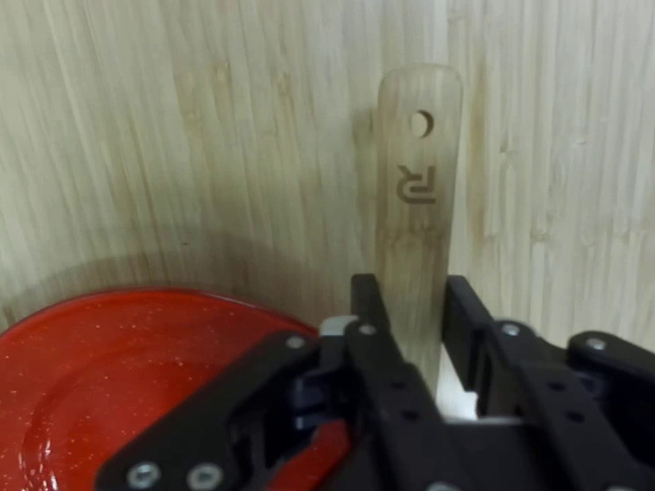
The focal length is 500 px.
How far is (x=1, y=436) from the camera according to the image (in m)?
0.258

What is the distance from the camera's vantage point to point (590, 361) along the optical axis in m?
0.116

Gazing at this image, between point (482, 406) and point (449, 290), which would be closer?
point (482, 406)

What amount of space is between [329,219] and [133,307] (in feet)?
0.307

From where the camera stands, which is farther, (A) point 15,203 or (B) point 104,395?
(B) point 104,395

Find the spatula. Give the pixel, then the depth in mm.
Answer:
(415, 228), 153 mm

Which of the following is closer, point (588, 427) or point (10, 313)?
point (588, 427)

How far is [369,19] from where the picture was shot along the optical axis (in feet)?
0.636

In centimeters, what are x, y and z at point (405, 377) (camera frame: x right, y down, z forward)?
(1.5, 2.6, 9.9)

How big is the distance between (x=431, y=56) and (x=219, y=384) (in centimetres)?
15.3

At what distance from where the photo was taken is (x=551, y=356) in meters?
0.121

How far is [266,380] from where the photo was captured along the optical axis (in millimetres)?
104

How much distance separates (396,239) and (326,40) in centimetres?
9.2

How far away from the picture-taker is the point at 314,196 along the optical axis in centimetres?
21.9

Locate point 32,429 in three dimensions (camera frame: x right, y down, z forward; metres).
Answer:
(-0.154, 0.096, 0.260)

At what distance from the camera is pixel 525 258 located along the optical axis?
0.728 feet

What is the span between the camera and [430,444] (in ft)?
0.258

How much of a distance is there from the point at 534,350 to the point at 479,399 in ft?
0.079
